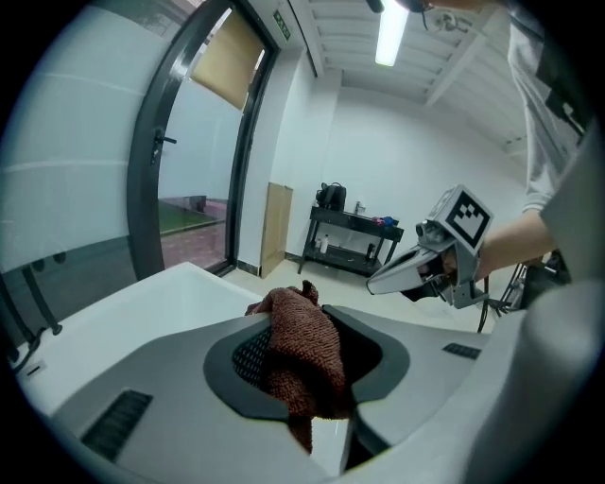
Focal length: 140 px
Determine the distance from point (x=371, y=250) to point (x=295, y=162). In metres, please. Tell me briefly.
Roughly 1.41 m in a straight line.

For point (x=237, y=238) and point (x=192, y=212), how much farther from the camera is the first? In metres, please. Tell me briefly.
0.53 m farther.

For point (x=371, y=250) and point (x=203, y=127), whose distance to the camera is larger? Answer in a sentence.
It would be point (x=371, y=250).

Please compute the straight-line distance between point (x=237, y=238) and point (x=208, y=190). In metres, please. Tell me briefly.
Around 0.59 m.

